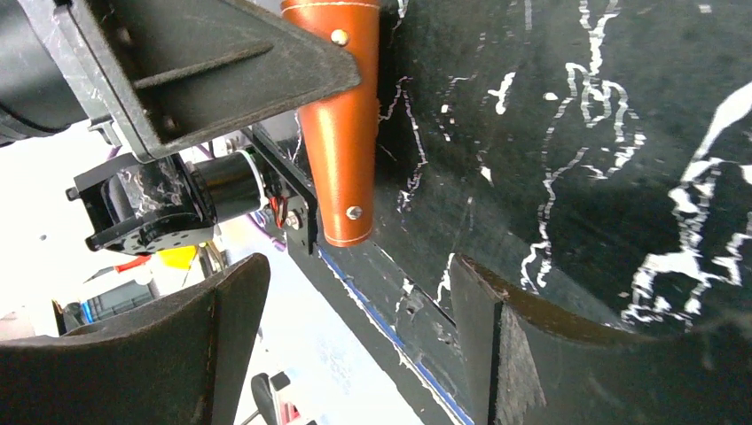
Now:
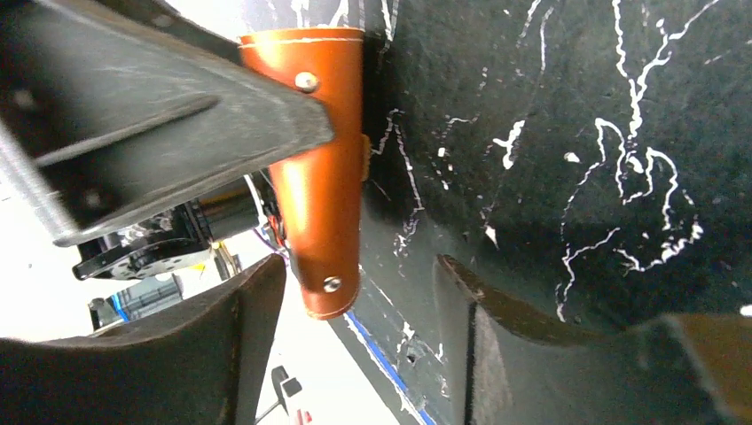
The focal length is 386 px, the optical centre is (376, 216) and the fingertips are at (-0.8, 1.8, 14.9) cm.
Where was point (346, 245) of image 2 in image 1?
[365, 183]
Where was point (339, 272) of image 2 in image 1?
[359, 203]
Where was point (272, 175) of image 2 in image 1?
[303, 123]
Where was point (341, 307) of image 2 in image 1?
[360, 236]
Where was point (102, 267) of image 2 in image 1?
[115, 238]
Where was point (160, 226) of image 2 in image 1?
[171, 200]
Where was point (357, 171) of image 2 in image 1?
[374, 121]
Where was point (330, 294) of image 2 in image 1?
[352, 222]
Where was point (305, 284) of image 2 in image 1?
[330, 214]
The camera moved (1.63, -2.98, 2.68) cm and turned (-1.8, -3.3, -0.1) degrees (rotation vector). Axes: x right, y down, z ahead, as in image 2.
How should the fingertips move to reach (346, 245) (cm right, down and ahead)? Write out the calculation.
Match in image 1: (365, 183)
Lens distortion: small
Without the rotation = (365, 183) rotated by (1.8, 3.3, 0.1) degrees = (387, 171)
Parallax in y = 171 - 245 = -74 px
Pixels from centre = 171 - 216 = -45 px
Depth = (focal length * move down - pixels from centre * move ahead) / parallax = (386 * (-2.98) - (-45) * 2.68) / (-74) = (-1150.28 - (-120.6)) / (-74) = -1029.68 / (-74) = 13.9 cm
Right of the camera = (x - centre x) * depth / focal length = (346 - 376) * 13.9 / 386 = -1.1 cm
Down from the camera = (y - centre y) * depth / focal length = (245 - 216) * 13.9 / 386 = 1.0 cm
From the fingertips = (right, down, depth) - fingertips = (-1.1, 1.0, 13.9) - (-0.8, 1.8, 14.9) = (-0.3, -0.8, -1.0) cm
If I closed now, would that point be between the fingertips? maybe
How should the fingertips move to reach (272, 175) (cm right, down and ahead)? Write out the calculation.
Match in image 1: (303, 123)
Lens distortion: small
Without the rotation = (303, 123) rotated by (1.8, 3.3, 0.1) degrees = (325, 111)
Parallax in y = 111 - 175 = -64 px
Pixels from centre = 111 - 216 = -105 px
Depth = (focal length * move down - pixels from centre * move ahead) / parallax = (386 * (-2.98) - (-105) * 2.68) / (-64) = (-1150.28 - (-281.4)) / (-64) = -868.88 / (-64) = 13.6 cm
Right of the camera = (x - centre x) * depth / focal length = (272 - 376) * 13.6 / 386 = -3.7 cm
Down from the camera = (y - centre y) * depth / focal length = (175 - 216) * 13.6 / 386 = -1.4 cm
From the fingertips = (right, down, depth) - fingertips = (-3.7, -1.4, 13.6) - (-0.8, 1.8, 14.9) = (-2.9, -3.2, -1.3) cm
If I closed now, would that point be between the fingertips? no
